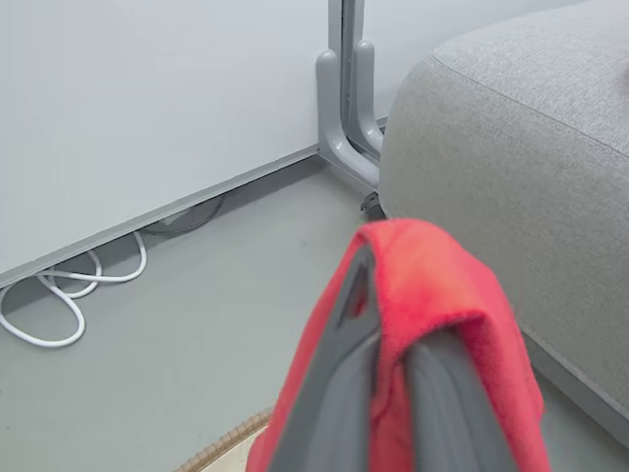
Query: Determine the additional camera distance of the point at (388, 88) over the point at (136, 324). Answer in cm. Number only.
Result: 19.1
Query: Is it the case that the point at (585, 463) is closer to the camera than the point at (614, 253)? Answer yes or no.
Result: no
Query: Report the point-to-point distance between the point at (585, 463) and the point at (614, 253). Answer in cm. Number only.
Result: 27.8
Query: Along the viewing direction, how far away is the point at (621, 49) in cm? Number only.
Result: 41.7
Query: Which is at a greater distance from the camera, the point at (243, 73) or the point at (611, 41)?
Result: point at (243, 73)
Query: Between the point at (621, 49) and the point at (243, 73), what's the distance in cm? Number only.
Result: 47.7
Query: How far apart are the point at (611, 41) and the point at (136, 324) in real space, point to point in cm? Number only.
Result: 67.0
